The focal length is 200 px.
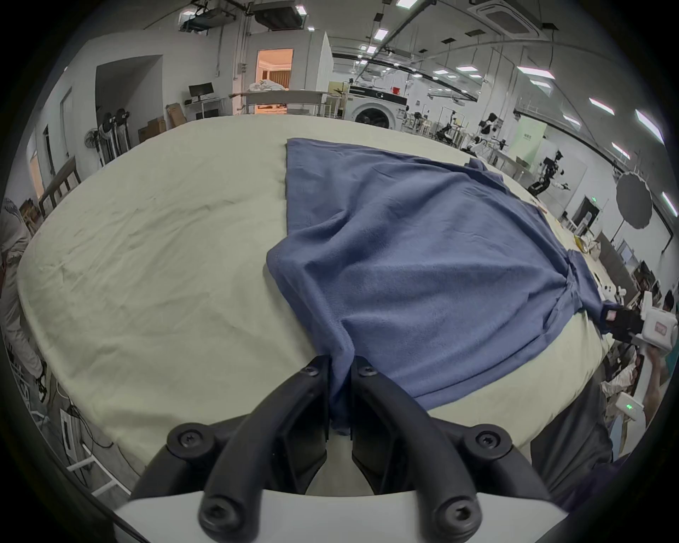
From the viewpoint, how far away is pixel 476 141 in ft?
11.282

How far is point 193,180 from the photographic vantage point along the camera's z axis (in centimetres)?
20.8

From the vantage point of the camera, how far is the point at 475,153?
3585 mm

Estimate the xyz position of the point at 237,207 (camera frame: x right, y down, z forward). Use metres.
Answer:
(-0.106, -0.067, 0.183)

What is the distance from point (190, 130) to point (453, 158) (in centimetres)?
103.0

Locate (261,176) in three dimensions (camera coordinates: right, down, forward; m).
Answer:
(-0.103, -0.124, 0.230)

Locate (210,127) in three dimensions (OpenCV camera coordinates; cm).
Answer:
(-47.7, -53.4, 51.0)

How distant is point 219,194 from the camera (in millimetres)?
190

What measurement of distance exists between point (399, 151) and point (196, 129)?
720 millimetres

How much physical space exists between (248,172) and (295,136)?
0.258 meters

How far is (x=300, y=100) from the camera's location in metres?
1.430

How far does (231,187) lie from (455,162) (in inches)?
27.41

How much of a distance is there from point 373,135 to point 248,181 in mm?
530

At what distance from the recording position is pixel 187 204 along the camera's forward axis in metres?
0.171

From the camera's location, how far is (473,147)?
137.94 inches

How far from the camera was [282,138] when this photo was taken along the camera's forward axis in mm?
386

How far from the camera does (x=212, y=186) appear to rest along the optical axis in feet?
0.659
